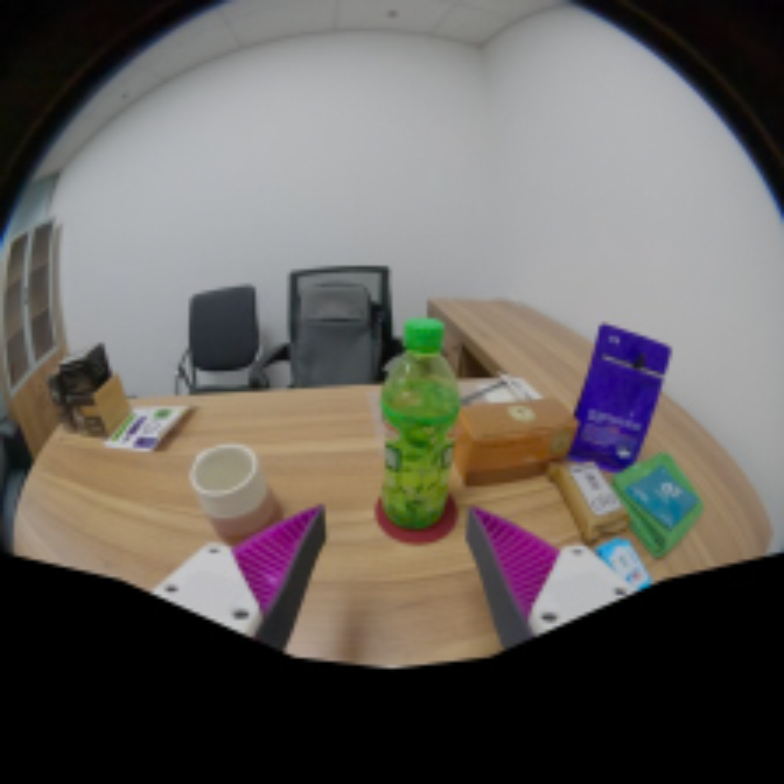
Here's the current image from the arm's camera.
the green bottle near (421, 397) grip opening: 2.0 in
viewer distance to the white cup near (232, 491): 9.0 in
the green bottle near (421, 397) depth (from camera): 8.6 in
